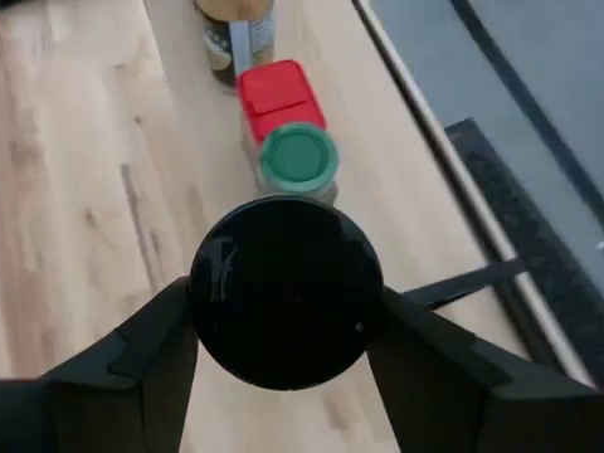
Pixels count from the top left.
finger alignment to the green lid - right by 2.1cm / up by 1.6cm
